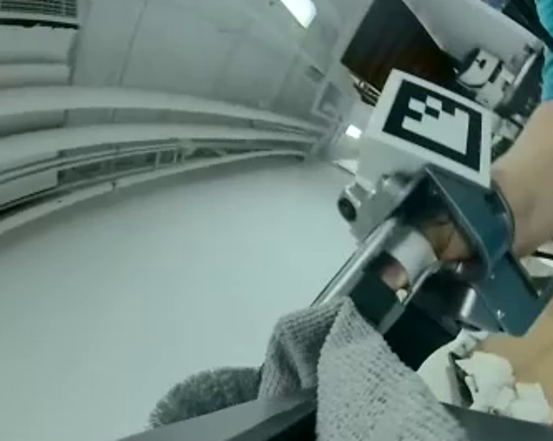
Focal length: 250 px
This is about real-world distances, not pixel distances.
1. I want to know how far the spot at (246, 67) is from the spot at (464, 85). Reply in plain English.
The estimated distance from the spot at (464, 85) to the spot at (246, 67) is 2.94 m.
2. I want to know how far the spot at (440, 65) is from the spot at (228, 178). Reply in plain English.
The estimated distance from the spot at (228, 178) to the spot at (440, 65) is 3.96 m.
3. I want to know how far the spot at (419, 67) is from the spot at (198, 155). Reply in plain English.
The estimated distance from the spot at (198, 155) to the spot at (419, 67) is 3.62 m.
4. From the camera, how far is the spot at (198, 155)? Reply in plain English.
Along the camera's viewing axis, the spot at (198, 155) is 1.85 m out.
